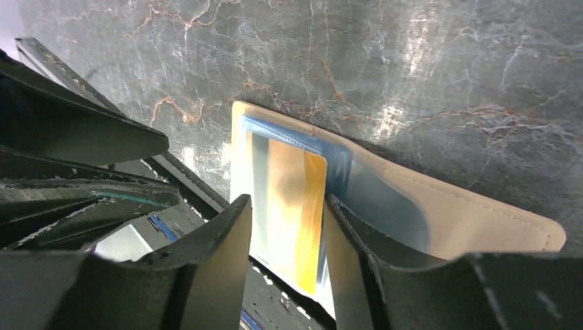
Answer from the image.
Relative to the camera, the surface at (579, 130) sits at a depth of 86 mm.
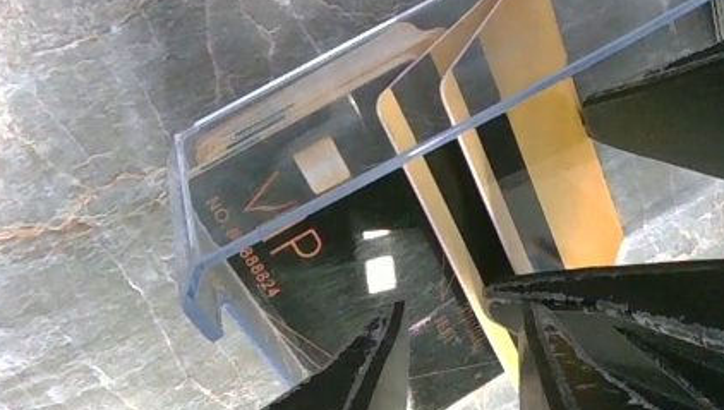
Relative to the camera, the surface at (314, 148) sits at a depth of 147 mm.
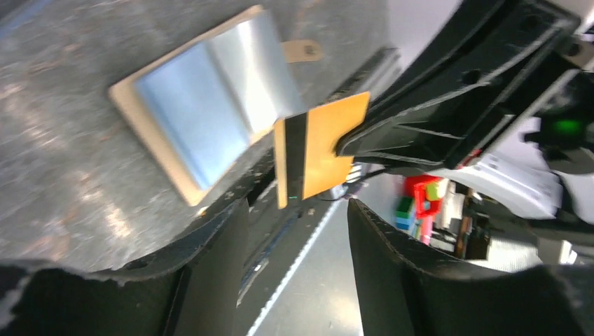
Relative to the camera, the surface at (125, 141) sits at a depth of 195 mm.
